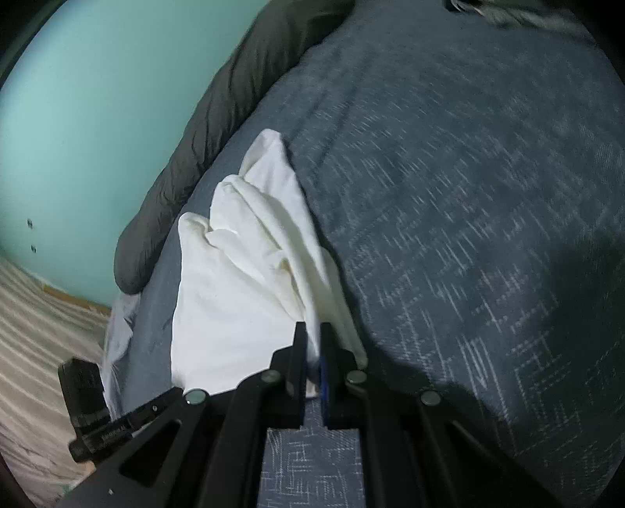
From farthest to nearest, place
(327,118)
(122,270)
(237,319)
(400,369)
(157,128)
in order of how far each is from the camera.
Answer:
1. (122,270)
2. (157,128)
3. (327,118)
4. (237,319)
5. (400,369)

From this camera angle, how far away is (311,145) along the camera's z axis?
0.251m

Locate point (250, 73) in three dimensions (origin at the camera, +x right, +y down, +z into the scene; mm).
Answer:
(-195, -607, 556)

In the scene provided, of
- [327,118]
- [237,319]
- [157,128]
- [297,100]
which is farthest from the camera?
[157,128]

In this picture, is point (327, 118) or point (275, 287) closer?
point (275, 287)

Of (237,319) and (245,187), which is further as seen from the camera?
(245,187)

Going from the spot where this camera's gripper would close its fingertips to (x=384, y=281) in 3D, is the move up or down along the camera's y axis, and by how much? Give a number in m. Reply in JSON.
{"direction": "up", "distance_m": 0.029}

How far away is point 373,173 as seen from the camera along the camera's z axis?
0.162 meters

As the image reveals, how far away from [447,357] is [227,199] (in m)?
0.286

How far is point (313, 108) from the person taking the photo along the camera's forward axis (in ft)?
0.987

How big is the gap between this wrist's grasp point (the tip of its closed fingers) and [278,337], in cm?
3.8

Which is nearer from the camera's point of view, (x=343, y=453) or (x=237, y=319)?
(x=343, y=453)

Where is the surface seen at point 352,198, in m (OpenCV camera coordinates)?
(0.029, -0.050, 0.169)

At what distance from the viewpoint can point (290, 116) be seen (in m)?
0.361

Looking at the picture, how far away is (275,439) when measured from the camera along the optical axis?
0.449 ft

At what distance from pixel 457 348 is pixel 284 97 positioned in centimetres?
58.9

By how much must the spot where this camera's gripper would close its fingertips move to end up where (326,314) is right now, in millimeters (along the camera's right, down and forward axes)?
(7, -10, 4)

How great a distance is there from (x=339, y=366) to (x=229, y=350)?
131mm

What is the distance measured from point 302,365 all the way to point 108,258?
6.104 ft

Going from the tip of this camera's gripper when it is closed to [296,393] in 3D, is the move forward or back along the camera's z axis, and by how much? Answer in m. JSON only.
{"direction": "back", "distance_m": 0.051}

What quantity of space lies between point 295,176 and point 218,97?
0.661 m

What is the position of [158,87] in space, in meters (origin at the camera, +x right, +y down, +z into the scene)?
(-0.669, -0.782, 0.667)

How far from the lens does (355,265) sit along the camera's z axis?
14.4cm

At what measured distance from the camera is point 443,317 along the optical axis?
0.094m

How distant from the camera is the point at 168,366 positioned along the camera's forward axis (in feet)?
1.266

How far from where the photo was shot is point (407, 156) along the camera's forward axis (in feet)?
0.471
